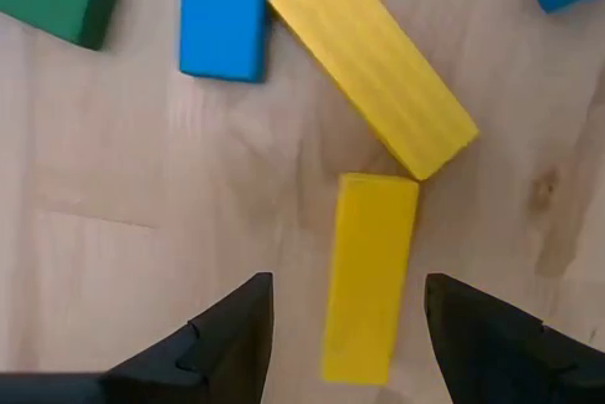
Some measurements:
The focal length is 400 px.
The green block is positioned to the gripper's left.
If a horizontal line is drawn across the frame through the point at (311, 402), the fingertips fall above it.
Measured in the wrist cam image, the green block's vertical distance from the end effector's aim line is 74 millimeters up.
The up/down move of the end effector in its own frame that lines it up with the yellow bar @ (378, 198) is 21 millimeters up.
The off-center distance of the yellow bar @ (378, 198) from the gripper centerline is 11 millimeters right.
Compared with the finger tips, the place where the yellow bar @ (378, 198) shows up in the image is higher.
